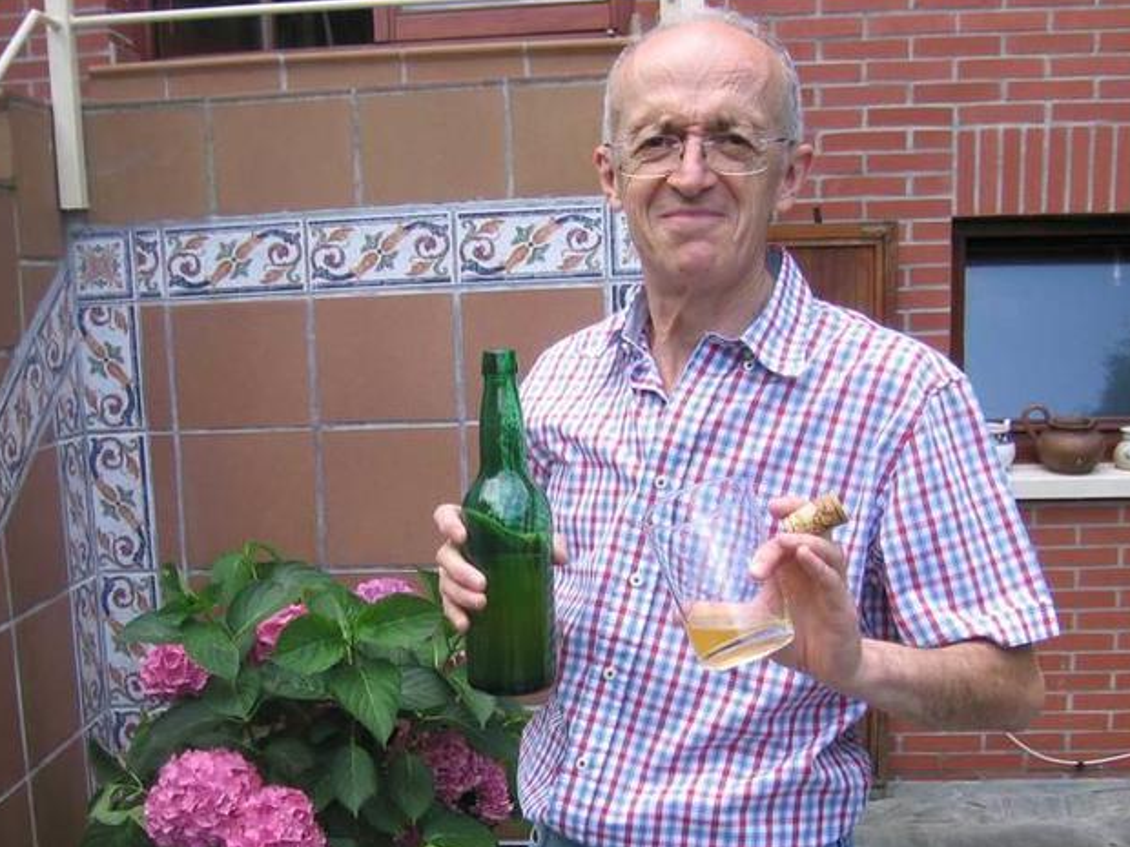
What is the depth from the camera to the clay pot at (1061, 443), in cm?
321.4
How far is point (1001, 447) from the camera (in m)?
3.264
